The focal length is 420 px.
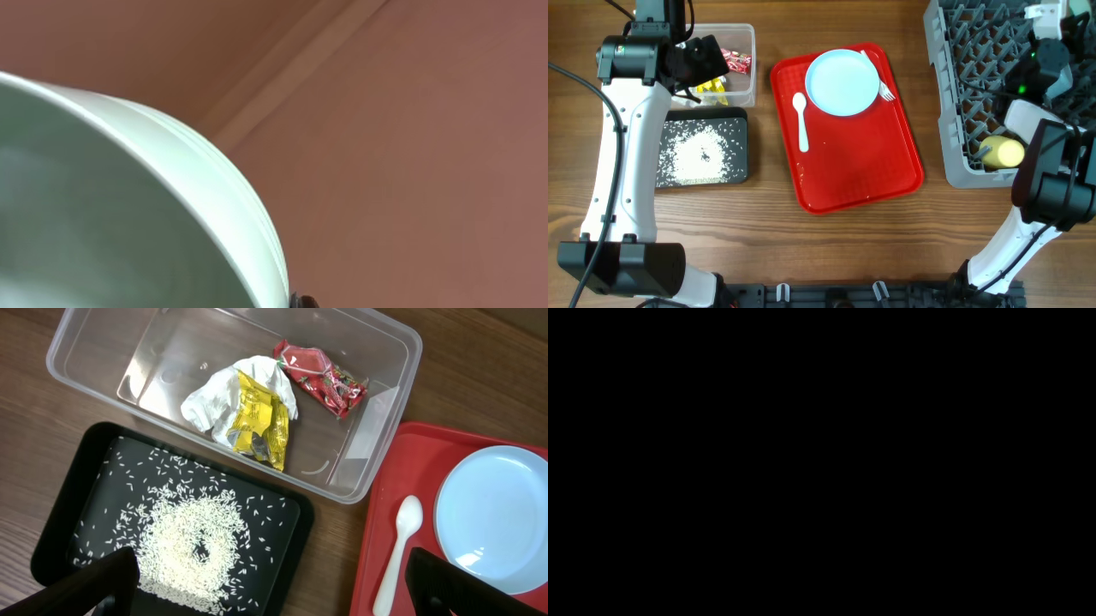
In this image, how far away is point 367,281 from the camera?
14.47 inches

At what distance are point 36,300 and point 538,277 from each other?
342mm

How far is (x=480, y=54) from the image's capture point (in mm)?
367

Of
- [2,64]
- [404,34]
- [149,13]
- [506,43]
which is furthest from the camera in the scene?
[404,34]

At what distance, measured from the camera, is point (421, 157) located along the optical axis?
371 millimetres

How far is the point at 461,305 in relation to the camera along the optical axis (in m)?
0.333

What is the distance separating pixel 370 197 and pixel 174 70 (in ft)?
0.700

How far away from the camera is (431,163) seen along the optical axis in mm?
367

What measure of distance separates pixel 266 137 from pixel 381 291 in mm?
191

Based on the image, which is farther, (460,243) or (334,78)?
(334,78)

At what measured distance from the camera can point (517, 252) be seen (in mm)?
325

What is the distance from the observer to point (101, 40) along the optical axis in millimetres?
316

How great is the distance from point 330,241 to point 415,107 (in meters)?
0.149

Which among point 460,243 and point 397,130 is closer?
point 460,243

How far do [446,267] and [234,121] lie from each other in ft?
0.831

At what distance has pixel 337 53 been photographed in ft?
1.384

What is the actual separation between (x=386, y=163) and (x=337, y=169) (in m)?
0.047

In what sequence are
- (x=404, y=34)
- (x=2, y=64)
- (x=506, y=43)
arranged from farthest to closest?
(x=404, y=34), (x=506, y=43), (x=2, y=64)

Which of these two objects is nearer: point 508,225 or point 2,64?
point 2,64

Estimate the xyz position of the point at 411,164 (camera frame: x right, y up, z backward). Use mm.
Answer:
(126, -9, -374)

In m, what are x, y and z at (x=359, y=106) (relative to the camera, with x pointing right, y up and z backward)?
(0.084, 0.046, -0.404)

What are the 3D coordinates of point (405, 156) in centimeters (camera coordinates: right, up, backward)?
(12.1, -0.2, -37.7)

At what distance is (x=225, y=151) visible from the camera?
0.457 m
